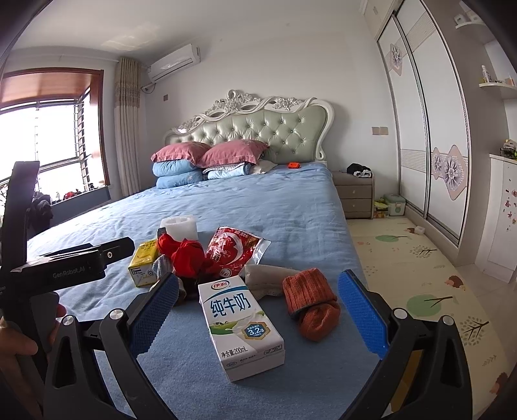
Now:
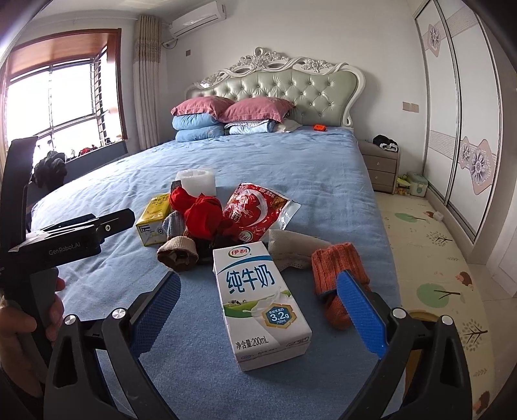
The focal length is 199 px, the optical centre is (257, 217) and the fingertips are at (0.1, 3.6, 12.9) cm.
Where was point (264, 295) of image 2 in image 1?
[242, 316]
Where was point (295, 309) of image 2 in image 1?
[268, 324]
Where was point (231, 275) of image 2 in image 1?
[214, 303]
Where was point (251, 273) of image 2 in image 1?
[230, 300]
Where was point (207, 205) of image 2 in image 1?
[190, 248]
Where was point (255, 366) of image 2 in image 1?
[241, 376]
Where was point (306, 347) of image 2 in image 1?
[283, 356]
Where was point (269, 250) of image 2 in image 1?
[245, 282]
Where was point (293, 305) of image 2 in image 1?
[267, 322]
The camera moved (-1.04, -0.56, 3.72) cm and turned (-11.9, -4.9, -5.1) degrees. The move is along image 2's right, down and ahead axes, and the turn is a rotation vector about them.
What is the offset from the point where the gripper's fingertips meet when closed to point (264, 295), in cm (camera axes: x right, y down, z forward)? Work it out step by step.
Same point in image 1: (242, 316)
Lens distortion: too large to triangulate
Depth ≈ 13.8 cm
Right of the camera ≈ 0.5 cm
Down from the camera ≈ 5.8 cm
From the fingertips = (right, down, depth) - fingertips = (0.5, 5.8, 13.8) - (0.1, 3.6, 12.9) = (0.4, 2.2, 0.9) cm
Between the fingers? no
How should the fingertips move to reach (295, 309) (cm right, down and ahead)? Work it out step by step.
Same point in image 1: (268, 324)
Lens distortion: too large to triangulate
Depth ≈ 12.5 cm
Right of the camera ≈ 2.6 cm
Down from the camera ≈ 6.3 cm
From the fingertips = (right, down, depth) - fingertips = (2.6, 6.3, 12.5) - (0.1, 3.6, 12.9) = (2.5, 2.7, -0.4) cm
Between the fingers? no
